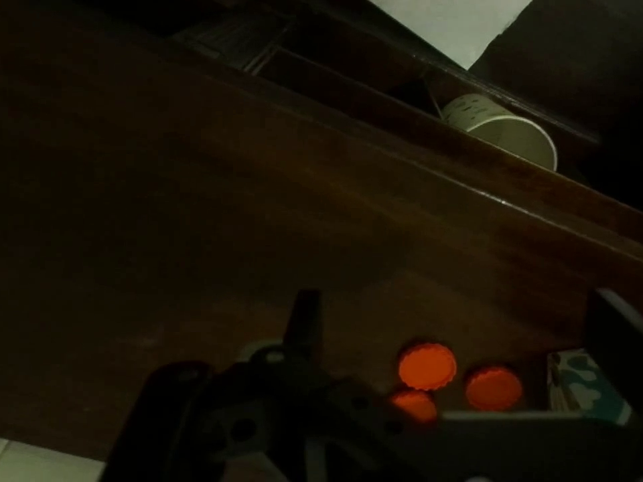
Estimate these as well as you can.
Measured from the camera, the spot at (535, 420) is 9.3 cm away.
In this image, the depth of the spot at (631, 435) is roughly 8.3 cm.
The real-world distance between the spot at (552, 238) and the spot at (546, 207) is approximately 1.5 cm.
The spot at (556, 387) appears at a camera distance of 24.6 cm.
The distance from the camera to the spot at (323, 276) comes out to 24.0 cm.
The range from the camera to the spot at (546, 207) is 21.9 cm.
